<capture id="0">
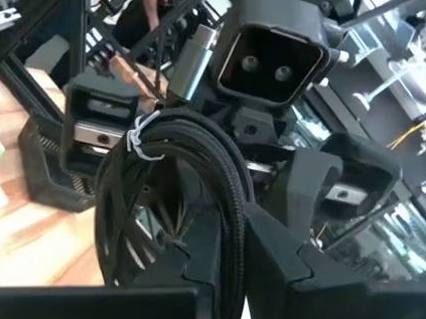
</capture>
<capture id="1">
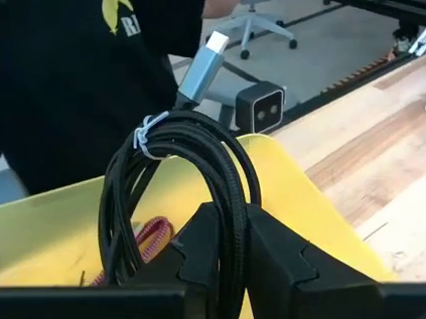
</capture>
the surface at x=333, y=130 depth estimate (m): 0.381
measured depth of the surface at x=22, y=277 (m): 0.245
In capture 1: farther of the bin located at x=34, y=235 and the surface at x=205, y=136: bin located at x=34, y=235
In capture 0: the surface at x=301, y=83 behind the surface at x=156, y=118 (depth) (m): 0.063
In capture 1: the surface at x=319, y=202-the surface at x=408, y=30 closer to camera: surface at x=319, y=202
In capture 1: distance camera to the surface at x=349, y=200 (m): 0.304
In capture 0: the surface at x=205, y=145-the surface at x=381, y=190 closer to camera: surface at x=205, y=145
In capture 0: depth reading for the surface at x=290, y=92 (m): 0.185
